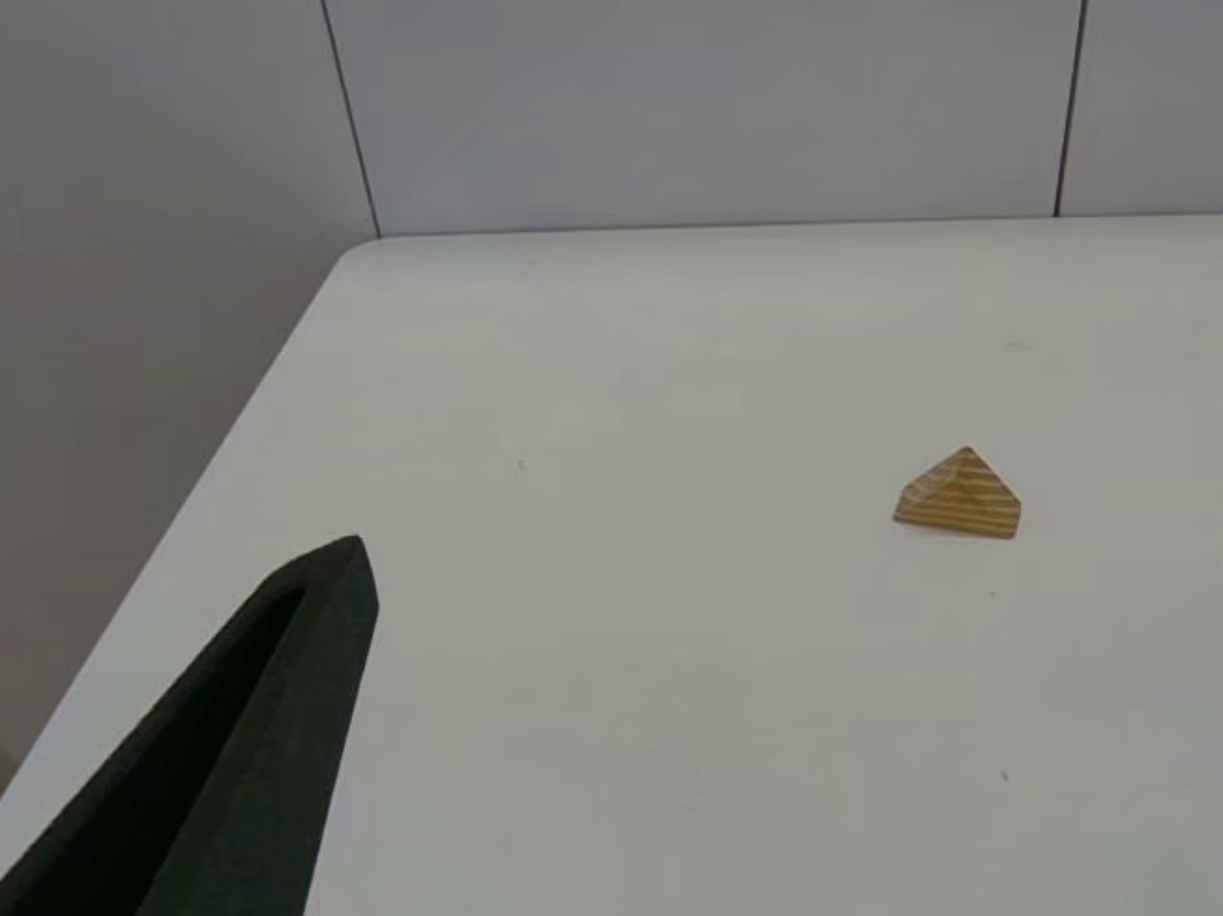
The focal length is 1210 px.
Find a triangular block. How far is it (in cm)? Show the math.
Pixel: (959, 501)
Opposite edges: (914, 481), (1016, 497)
Size in pixels = √((1016 - 914)² + (497 - 481)²) = 103 px
Actual size ≈ 4.1 cm
Depth = focal length · actual size / size in pixels = 1210 · 4.1 / 103 = 48.2 cm
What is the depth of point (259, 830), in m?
0.08
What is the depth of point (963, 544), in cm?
47.1
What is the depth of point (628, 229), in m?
0.70
